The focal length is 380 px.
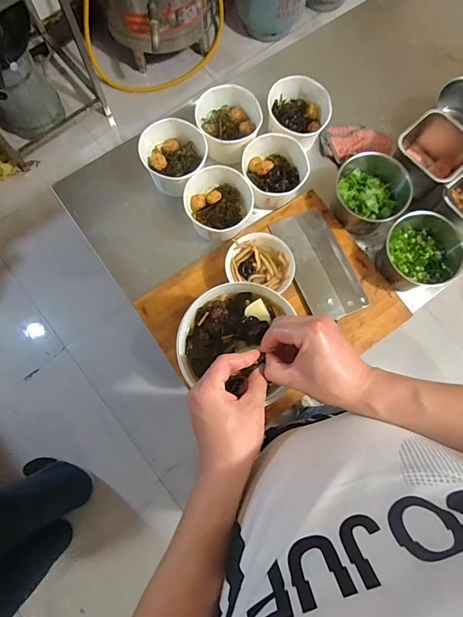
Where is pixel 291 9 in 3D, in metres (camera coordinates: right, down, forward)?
(0.260, -1.294, 1.647)

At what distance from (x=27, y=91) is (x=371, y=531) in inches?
68.59

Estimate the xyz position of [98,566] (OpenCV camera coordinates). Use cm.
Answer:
(-47.0, 90.9, 134.2)

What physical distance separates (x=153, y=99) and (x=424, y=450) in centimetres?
197.8

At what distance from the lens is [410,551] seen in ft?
0.79

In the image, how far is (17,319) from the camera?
1.50m

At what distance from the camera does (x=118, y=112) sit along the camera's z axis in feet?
5.99

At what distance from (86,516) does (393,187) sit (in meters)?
1.42

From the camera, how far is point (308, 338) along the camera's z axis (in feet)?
1.32

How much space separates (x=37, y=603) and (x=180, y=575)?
1.34 meters

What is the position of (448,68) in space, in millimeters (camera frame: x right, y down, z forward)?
(461, -510, 809)

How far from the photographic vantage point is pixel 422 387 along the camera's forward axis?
1.264ft

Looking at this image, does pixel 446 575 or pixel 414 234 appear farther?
pixel 414 234

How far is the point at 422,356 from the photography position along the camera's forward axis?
158.3 centimetres

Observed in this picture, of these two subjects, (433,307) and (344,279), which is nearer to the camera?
(344,279)

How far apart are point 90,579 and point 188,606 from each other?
1.28 meters

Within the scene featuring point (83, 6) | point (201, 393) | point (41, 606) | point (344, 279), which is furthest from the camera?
point (83, 6)

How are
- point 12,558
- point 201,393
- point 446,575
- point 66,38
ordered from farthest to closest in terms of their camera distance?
point 66,38 → point 12,558 → point 201,393 → point 446,575

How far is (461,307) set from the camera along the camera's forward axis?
1.59 meters

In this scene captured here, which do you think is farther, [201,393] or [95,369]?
[95,369]

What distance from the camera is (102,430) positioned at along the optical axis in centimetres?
141.9

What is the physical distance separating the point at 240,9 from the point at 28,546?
215.3 cm

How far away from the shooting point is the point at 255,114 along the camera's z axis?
2.335ft
